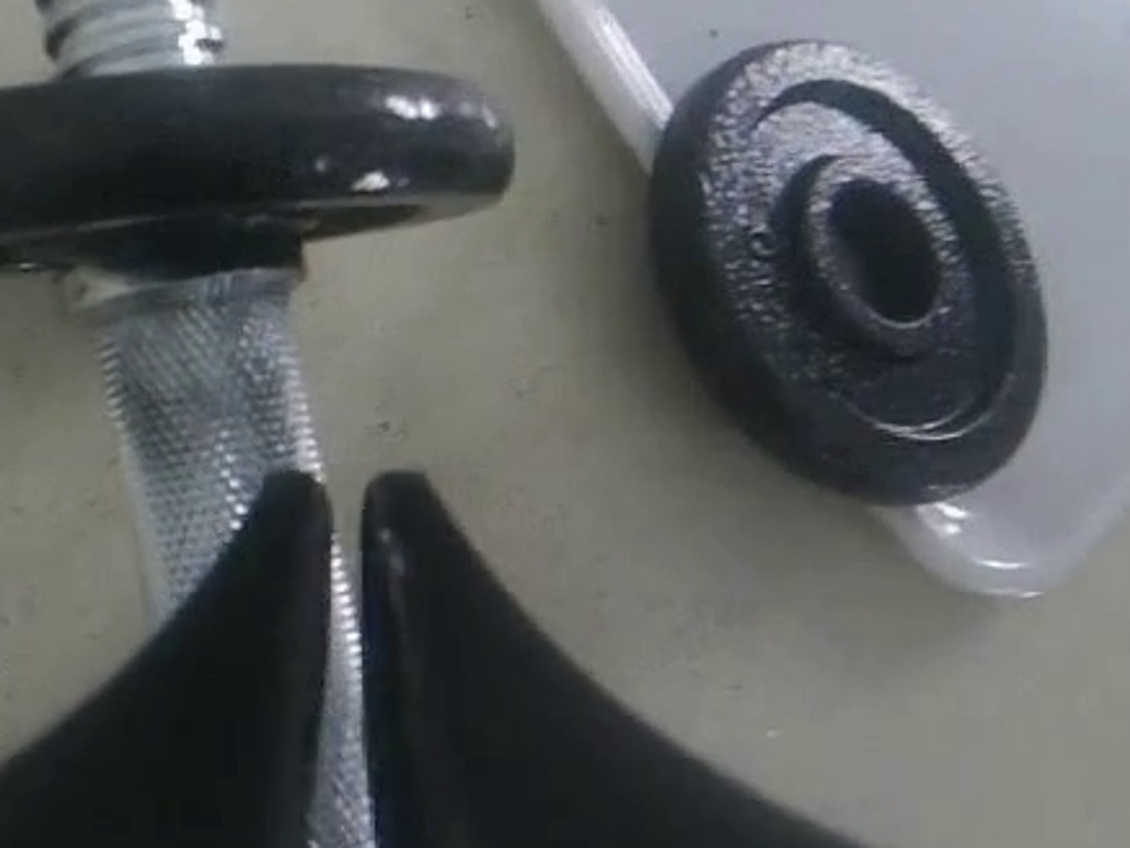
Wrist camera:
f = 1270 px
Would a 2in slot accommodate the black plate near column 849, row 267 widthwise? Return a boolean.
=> false
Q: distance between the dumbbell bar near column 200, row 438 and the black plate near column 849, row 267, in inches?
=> 5.7in
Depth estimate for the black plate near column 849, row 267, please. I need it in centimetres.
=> 24.1cm
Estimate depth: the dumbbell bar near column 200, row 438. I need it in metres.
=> 0.151m
